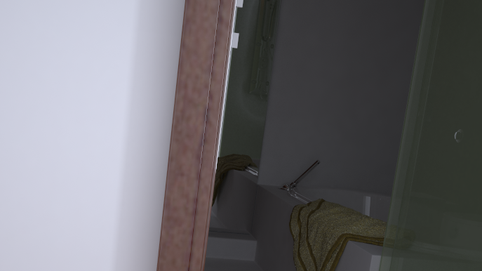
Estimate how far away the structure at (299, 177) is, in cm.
378.0
